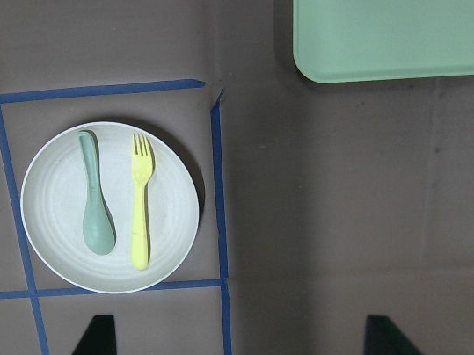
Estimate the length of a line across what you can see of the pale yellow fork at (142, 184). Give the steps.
Physical size: about 16.2 cm
Edge pixels: (142, 134), (142, 270)
Size in pixels = 270 - 134 = 136 px
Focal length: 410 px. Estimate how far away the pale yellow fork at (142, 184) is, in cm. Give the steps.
Depth = focal length * physical size / size in pixels = 410 * 16.2 / 136 = 48.8 cm
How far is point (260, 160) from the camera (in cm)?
46.5
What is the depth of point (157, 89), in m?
0.447
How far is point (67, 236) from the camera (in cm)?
49.1
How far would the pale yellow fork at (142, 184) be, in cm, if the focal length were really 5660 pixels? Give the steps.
Depth = focal length * physical size / size in pixels = 5660 * 16.2 / 136 = 674.2 cm
